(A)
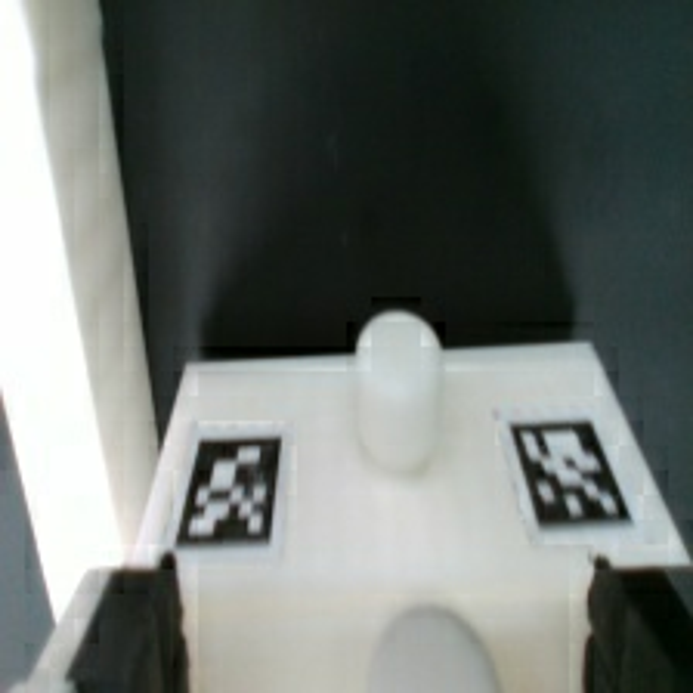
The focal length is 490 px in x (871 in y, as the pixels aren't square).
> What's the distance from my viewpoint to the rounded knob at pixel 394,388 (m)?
0.096 m
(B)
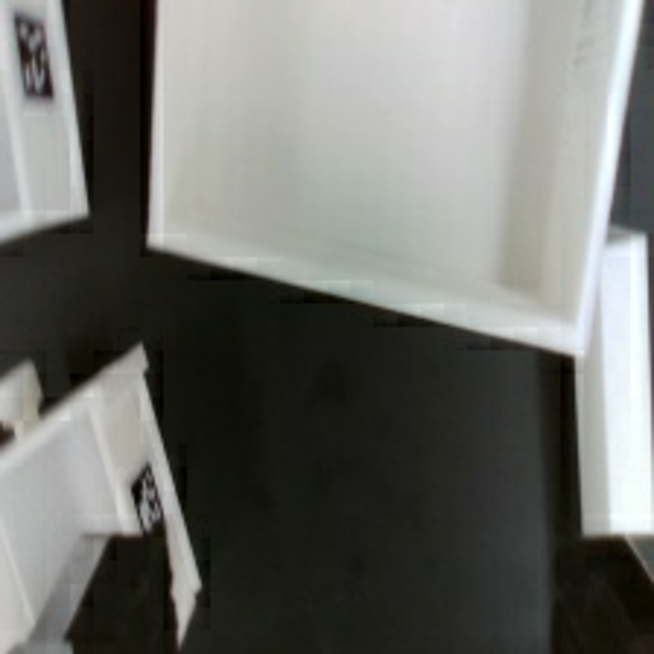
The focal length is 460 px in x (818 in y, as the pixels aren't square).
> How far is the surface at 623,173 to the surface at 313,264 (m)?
0.184 m
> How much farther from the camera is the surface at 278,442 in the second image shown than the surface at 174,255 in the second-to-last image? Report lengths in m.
0.124 m
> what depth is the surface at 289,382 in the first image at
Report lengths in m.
0.120 m
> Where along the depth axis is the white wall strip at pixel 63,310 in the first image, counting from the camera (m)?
0.101 m
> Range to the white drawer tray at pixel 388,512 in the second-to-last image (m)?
0.094 m
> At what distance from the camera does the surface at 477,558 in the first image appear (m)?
0.089 m
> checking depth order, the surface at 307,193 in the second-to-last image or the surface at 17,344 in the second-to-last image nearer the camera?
The surface at 17,344 in the second-to-last image
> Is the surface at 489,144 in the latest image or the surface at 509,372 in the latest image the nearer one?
The surface at 489,144 in the latest image
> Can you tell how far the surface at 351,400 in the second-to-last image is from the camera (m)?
0.108 m
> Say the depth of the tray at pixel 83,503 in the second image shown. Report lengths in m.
0.261 m
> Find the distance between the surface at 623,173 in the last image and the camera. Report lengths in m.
0.226 m
